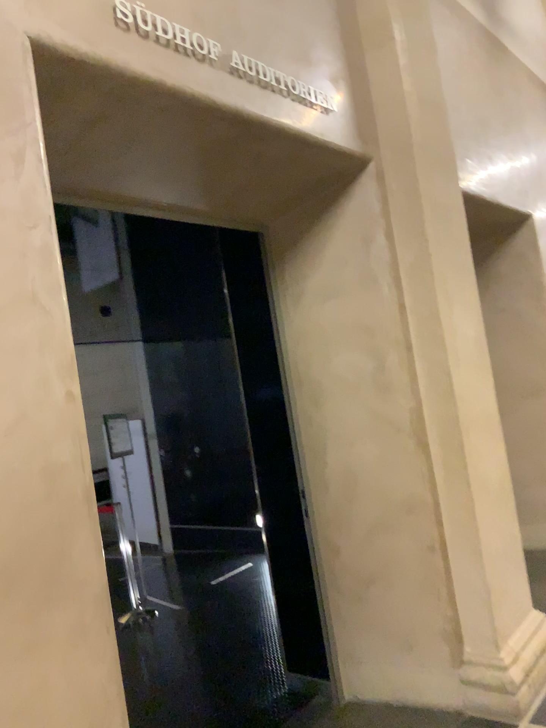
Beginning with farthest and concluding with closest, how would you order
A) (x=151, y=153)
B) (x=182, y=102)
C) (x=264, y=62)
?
1. (x=264, y=62)
2. (x=151, y=153)
3. (x=182, y=102)

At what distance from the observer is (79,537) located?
152cm

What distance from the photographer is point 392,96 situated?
3062 millimetres

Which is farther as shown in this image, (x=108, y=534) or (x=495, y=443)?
(x=495, y=443)

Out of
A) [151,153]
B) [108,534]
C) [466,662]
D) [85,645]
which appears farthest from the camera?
[466,662]

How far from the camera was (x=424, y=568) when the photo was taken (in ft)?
9.71

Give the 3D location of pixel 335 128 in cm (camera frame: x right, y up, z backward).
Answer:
(30, 105, -279)

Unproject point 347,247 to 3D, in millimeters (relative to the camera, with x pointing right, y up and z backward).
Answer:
(385, 556, -3086)

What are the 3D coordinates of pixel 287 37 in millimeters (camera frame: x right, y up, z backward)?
(67, 1379, -2607)

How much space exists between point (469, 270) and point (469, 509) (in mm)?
1264

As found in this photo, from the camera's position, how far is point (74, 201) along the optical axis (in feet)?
7.83

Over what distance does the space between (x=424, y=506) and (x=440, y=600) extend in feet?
1.52

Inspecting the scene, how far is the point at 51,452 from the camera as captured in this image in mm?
1497

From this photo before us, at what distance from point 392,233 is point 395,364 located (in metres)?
0.66

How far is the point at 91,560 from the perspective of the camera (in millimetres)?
1535

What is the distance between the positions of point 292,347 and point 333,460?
2.08ft

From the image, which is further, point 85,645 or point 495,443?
point 495,443

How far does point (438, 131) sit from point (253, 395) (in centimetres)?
173

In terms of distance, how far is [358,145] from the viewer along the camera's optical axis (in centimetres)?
292

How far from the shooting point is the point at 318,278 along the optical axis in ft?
10.4

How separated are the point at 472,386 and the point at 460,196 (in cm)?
146

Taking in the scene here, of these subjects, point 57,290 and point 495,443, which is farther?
point 495,443

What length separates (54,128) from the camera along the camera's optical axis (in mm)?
1962
